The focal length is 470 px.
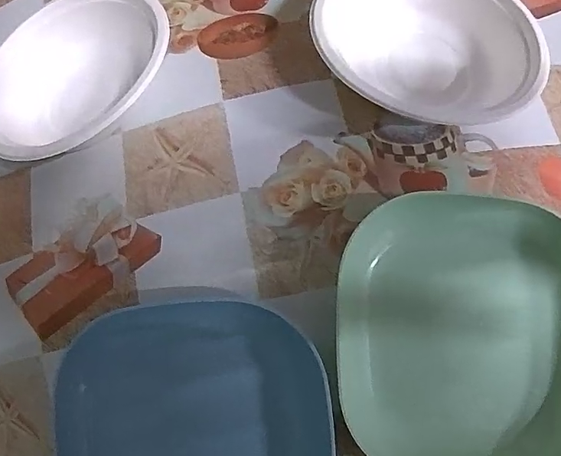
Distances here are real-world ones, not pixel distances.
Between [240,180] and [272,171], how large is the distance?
0.075ft

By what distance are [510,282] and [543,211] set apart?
0.056 metres

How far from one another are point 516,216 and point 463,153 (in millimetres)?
63

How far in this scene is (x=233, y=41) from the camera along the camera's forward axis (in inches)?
14.57

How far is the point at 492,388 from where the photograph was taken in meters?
0.278

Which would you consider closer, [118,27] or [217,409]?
[217,409]

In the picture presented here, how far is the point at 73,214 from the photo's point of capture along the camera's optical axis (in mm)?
331

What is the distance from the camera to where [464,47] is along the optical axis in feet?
1.182

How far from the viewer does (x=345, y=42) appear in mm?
325

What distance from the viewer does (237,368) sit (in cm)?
28.8

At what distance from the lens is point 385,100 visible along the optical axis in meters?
0.300

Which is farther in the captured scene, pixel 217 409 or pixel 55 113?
pixel 55 113

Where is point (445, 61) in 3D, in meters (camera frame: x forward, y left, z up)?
(0.357, -0.130, 0.144)

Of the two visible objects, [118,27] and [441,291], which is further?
[118,27]

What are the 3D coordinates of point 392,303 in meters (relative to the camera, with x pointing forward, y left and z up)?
(0.300, -0.073, -0.048)

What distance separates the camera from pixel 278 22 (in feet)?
1.227

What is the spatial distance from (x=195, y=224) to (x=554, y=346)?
0.266 meters

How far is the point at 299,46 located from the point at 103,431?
32.4 centimetres

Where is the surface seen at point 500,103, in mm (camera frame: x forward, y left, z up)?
(300, -151, 96)

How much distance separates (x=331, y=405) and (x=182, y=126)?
227 millimetres

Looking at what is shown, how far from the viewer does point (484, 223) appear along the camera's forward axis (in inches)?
12.06
